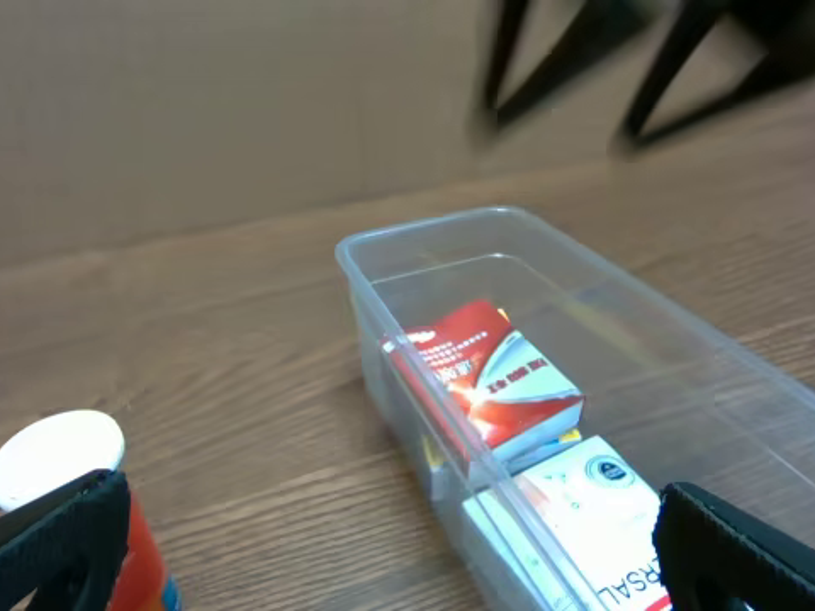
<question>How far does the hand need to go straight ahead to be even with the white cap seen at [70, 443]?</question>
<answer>51mm.</answer>
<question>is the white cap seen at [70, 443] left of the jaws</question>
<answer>Yes.</answer>
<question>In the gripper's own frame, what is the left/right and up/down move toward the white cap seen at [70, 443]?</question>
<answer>Left 90mm; down 31mm.</answer>
